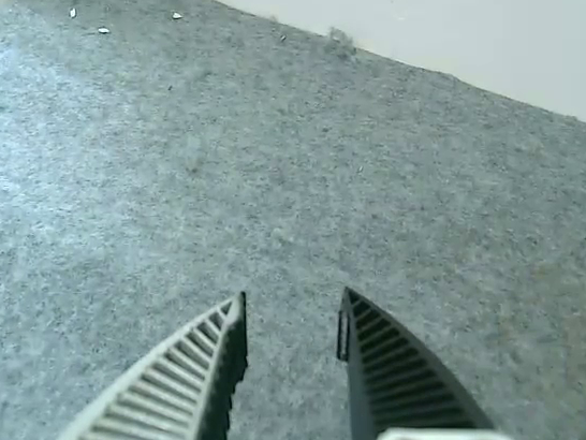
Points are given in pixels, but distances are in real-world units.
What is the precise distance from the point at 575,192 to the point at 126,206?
30.7 centimetres

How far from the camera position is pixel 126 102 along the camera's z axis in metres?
0.373

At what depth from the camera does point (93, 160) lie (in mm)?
329

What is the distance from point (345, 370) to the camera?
23.5 centimetres

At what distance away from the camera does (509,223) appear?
31.6cm

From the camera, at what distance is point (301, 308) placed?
0.852ft

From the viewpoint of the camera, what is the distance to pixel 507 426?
8.86 inches

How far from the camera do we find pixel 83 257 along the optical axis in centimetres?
27.4

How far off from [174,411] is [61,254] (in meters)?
0.216

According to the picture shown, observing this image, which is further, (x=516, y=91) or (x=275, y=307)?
(x=516, y=91)

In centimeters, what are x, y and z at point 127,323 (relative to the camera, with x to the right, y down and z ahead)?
(-8.5, 5.3, 24.9)

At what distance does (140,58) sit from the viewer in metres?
0.414

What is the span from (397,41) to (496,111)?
0.108 meters

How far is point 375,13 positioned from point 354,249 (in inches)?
9.76

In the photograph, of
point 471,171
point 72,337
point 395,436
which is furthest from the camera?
point 471,171

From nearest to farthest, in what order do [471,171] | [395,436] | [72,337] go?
[395,436] → [72,337] → [471,171]

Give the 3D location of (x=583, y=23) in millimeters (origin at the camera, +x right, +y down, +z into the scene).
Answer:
(220, -149, 364)

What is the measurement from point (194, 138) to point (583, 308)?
272mm

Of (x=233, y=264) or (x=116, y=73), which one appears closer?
(x=233, y=264)

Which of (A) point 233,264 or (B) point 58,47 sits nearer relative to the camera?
(A) point 233,264

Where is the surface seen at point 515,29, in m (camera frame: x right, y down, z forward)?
(0.179, -0.153, 0.389)

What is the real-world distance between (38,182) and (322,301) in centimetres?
19.5

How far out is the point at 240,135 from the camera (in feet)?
1.169
